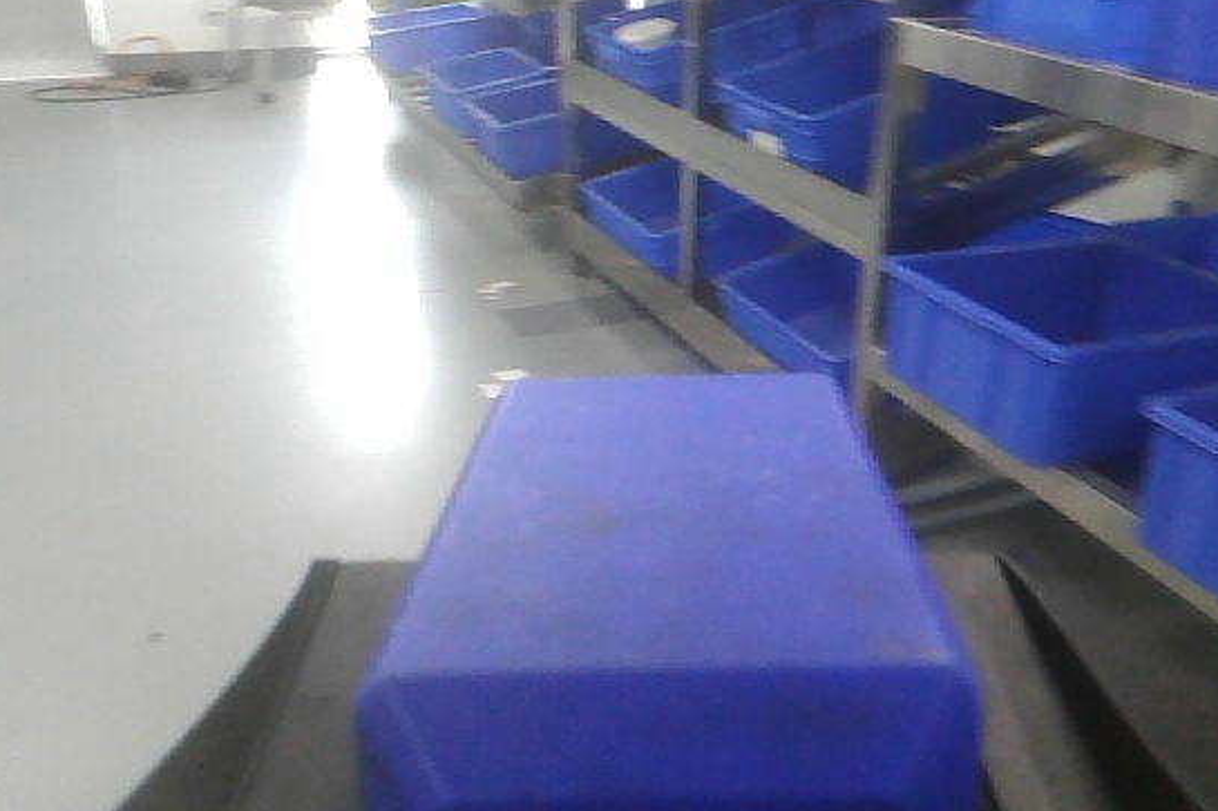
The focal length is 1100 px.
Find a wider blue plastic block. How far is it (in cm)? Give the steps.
Location: (671, 673)
Edge pixels: (387, 638), (959, 638)
Span in pixels = 959 - 387 = 572 px
Real span ≈ 4.2 cm
Distance from the camera = focal length * real span / span in pixels = 1100 * 4.2 / 572 = 8.1 cm
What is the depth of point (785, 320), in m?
2.210
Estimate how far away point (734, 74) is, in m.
2.198
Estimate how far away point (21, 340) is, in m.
2.383
